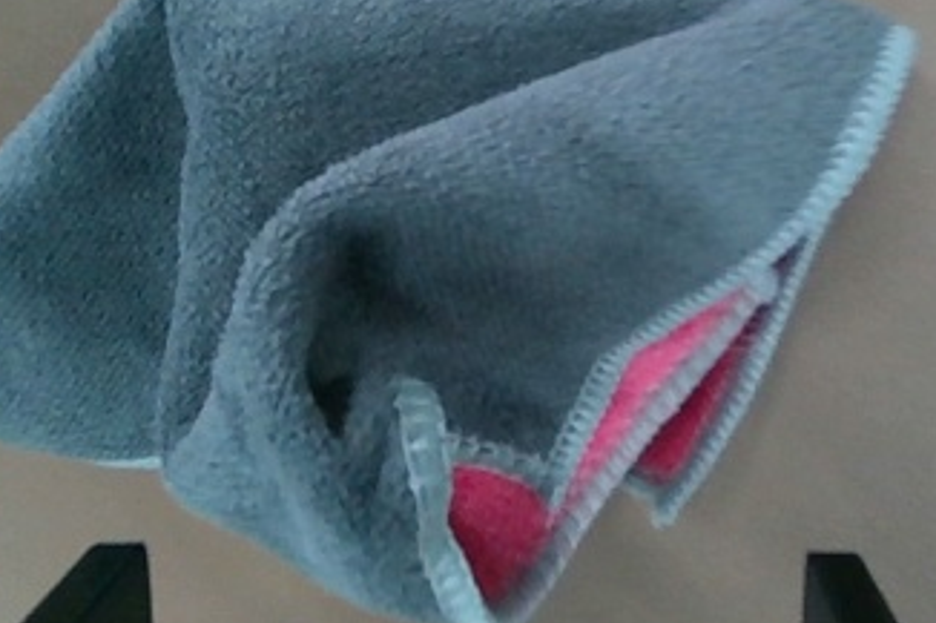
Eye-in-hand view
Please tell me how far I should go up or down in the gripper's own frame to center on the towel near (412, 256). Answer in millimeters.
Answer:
45 millimeters up
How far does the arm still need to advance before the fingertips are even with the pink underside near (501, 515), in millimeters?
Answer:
36 millimeters
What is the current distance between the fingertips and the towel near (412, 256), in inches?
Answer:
2 inches
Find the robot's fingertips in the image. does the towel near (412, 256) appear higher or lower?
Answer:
higher
